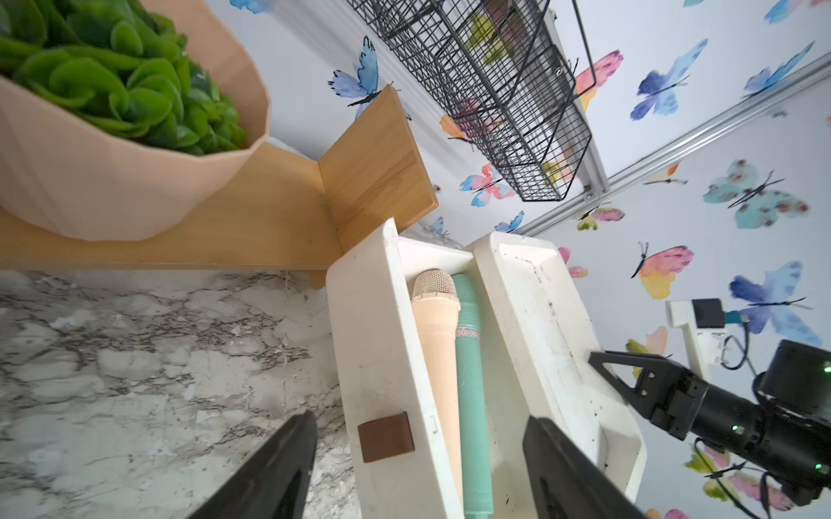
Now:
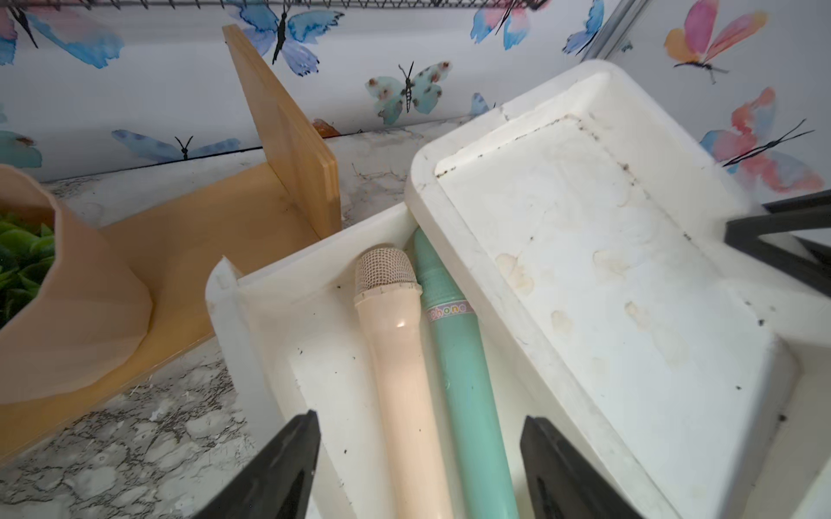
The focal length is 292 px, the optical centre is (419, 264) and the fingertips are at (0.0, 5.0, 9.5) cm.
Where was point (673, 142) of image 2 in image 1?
[576, 302]
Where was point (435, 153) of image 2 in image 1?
[499, 237]
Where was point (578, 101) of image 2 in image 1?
[540, 258]
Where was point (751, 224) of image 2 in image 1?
[601, 355]
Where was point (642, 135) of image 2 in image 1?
[562, 291]
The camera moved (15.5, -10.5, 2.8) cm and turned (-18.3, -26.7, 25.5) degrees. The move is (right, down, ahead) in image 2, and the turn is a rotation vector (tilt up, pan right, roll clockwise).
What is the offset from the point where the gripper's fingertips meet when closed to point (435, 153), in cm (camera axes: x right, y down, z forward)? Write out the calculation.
In image 1: (499, 237)
Lens distortion: small
Corrected for the turn = (499, 237) rotated by (18.3, 26.7, -25.5) degrees = (644, 27)
Parallax in x = 644 - 435 = 209 px
Pixels from centre = 644 - 419 = 225 px
Depth = (focal length * move right - pixels from centre * move ahead) / parallax = (292 * 15.5 - 225 * 2.8) / 209 = (4526 - 630) / 209 = 3896 / 209 = 18.6 cm
Right of the camera ~ 1.0 cm
Down from the camera ~ -6.7 cm
Offset = (right, down, depth) - fingertips = (1.0, -6.7, 18.6) - (0.0, 5.0, 9.5) = (1.0, -11.7, 9.1) cm
Would the fingertips close on that exact spot? no
